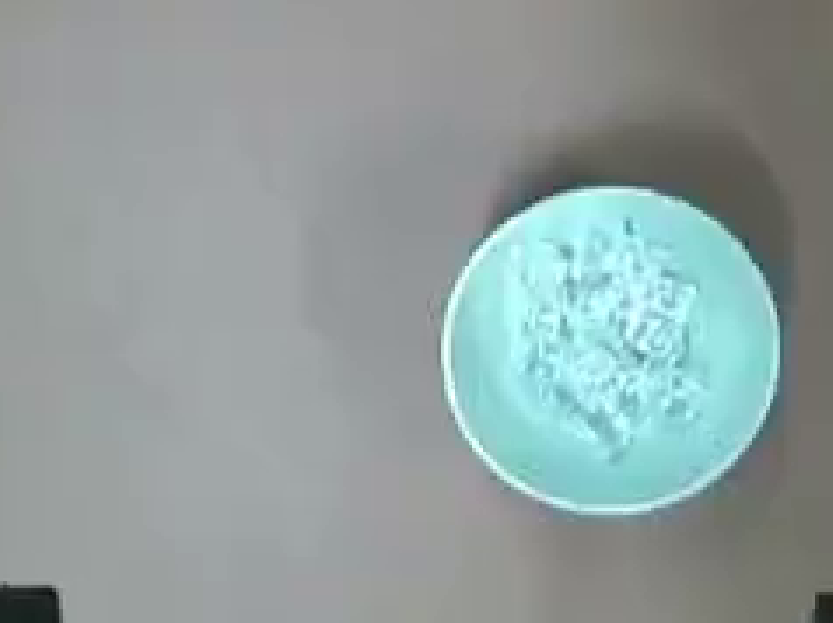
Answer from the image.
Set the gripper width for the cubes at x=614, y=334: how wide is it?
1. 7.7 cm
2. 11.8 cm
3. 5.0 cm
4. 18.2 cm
1.
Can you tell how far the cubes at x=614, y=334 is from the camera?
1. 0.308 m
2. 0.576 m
2.
